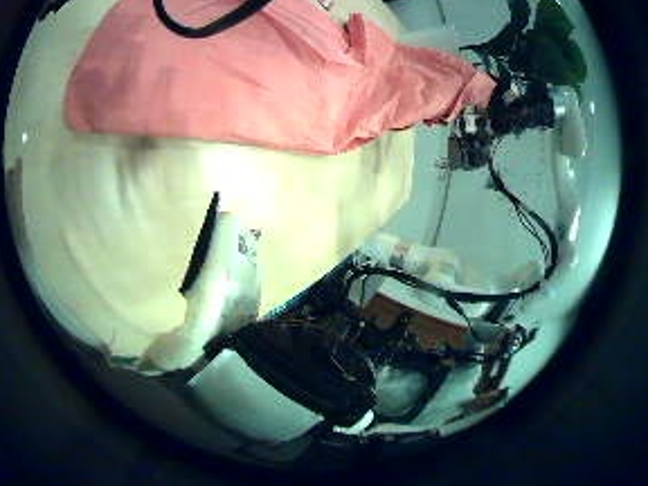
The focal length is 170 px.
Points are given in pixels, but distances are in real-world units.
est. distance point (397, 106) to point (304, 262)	34.9 centimeters
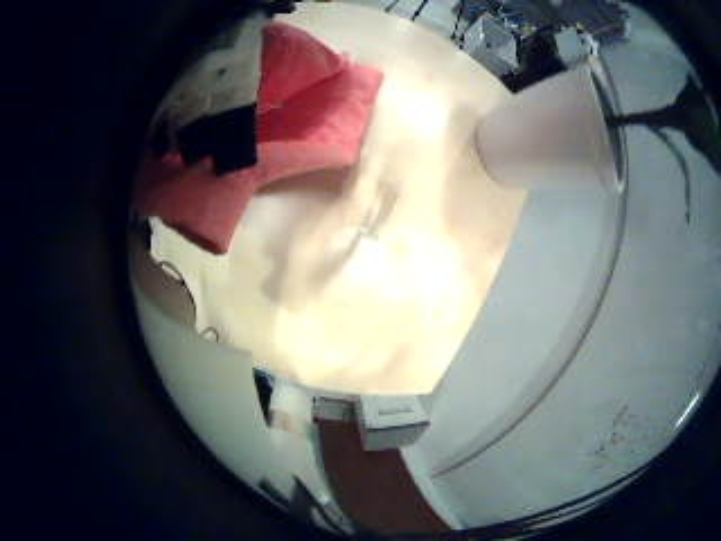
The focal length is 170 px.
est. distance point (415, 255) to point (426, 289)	6.8 centimeters
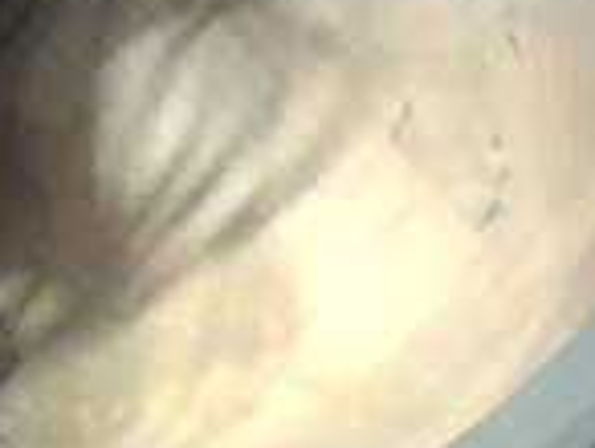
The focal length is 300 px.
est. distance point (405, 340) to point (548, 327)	15.7 centimeters
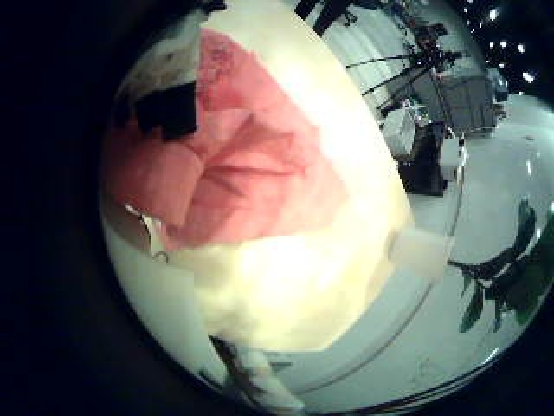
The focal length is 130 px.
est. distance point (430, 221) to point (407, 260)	84.2 centimeters
